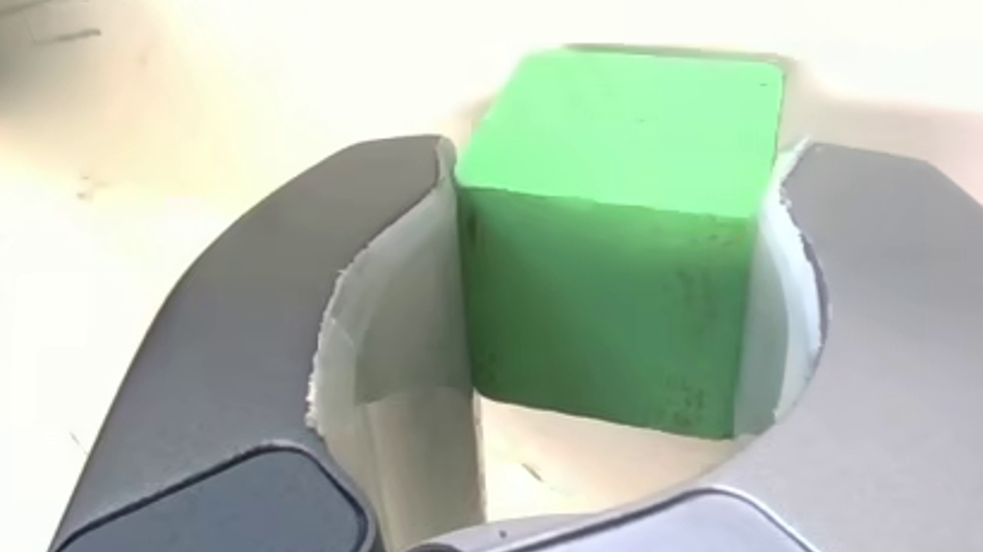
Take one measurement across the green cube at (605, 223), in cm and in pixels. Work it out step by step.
Physical size ~ 5.4 cm
Endpoints: (576, 412), (633, 53)
Size in the image = sqrt((633 - 576)**2 + (412 - 53)**2) = 363 px
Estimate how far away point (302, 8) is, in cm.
17.5
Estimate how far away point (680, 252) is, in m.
0.11
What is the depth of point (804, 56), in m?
0.15
